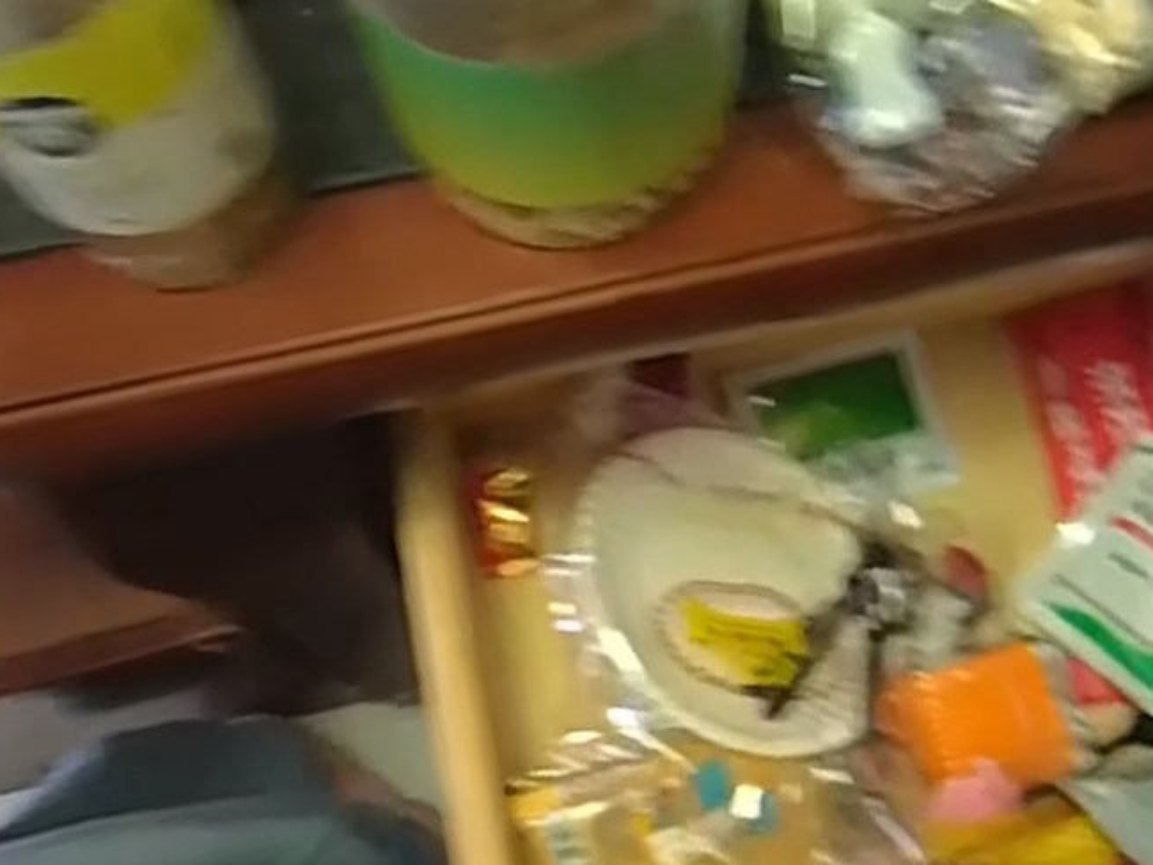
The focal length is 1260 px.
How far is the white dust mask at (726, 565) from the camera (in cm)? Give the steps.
Opposite edges: (726, 429), (726, 748)
Actual size ≈ 11.5 cm
Size in pixels = 748 − 429 = 319 px
Depth = focal length × actual size ÷ size in pixels = 1260 × 11.5 ÷ 319 = 45.4 cm
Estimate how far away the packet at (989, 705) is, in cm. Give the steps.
Opposite edges: (885, 720), (1069, 722)
Actual size ≈ 6.9 cm
Size in pixels = √((1069 − 885)² + (722 − 720)²) = 184 px
Depth = focal length × actual size ÷ size in pixels = 1260 × 6.9 ÷ 184 = 47.2 cm
